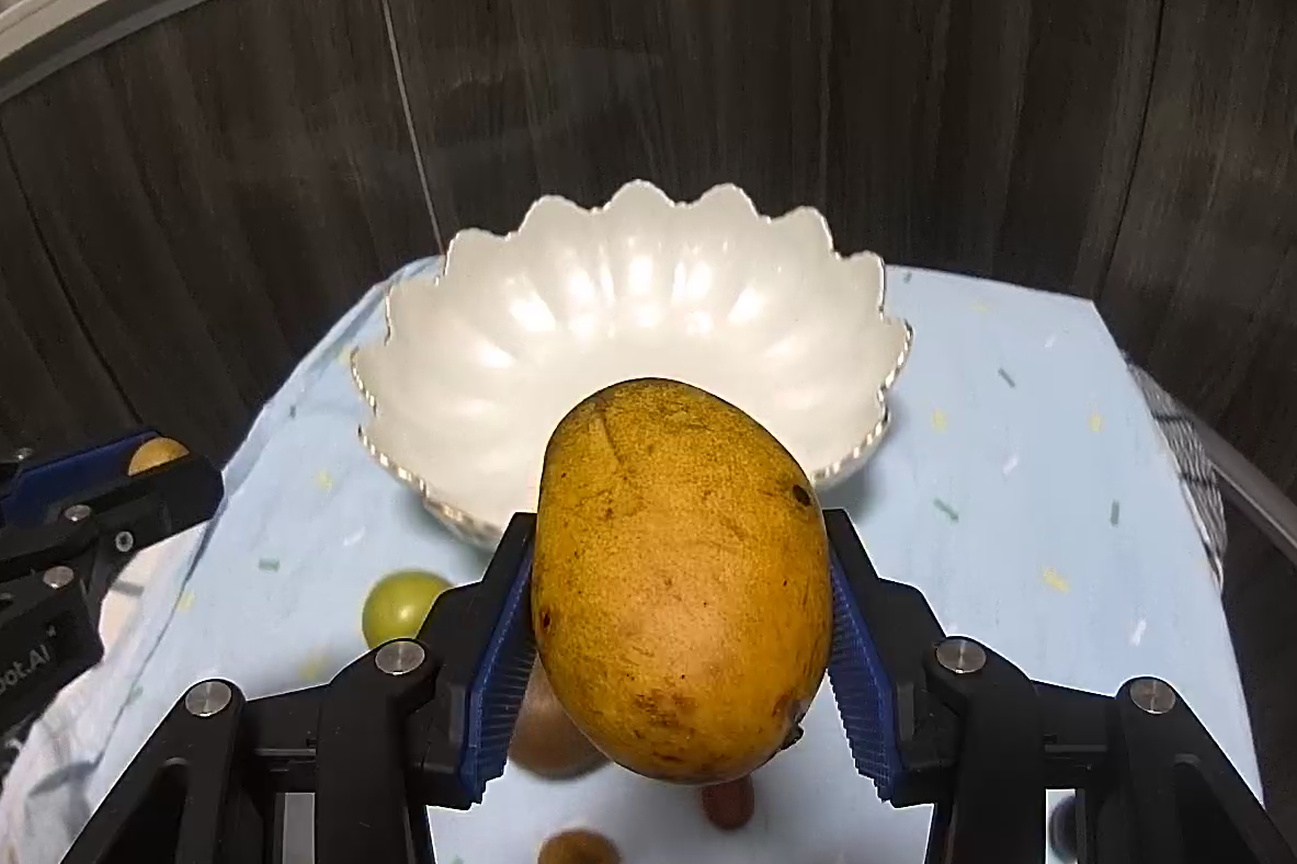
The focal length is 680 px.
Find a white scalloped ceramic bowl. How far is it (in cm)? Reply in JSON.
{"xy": [712, 294], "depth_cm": 43.1}
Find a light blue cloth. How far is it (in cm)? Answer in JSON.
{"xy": [1023, 492], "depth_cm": 30.7}
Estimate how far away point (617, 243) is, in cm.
44.2
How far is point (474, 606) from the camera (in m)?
0.086
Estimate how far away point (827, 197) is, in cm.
77.3
